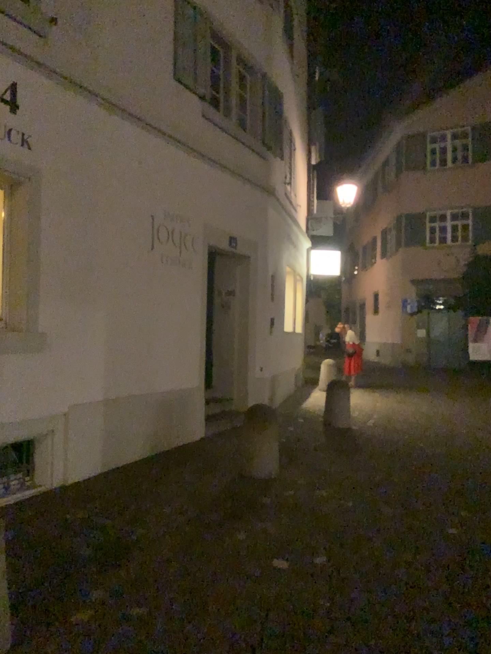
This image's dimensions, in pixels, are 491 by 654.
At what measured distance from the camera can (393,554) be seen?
11.8 feet

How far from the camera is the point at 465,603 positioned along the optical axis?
304cm

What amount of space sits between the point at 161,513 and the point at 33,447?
1.26 m

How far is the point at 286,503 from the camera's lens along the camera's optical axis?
4.44 metres

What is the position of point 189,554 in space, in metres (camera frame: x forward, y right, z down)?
(3.44, -0.35, 1.49)

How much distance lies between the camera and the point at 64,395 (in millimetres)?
4707

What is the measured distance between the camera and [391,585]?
10.5 feet

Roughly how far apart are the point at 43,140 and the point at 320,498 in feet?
12.4

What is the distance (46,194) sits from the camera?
455 cm

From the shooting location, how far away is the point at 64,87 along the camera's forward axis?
4.63m

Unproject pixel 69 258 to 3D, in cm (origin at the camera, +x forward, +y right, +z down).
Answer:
(475, -154, -54)

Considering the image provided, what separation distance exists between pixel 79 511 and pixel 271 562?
5.34 feet

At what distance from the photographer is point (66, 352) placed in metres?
4.72

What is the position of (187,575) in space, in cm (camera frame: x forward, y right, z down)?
(317, -34, 149)

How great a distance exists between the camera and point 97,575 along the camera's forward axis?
316 cm
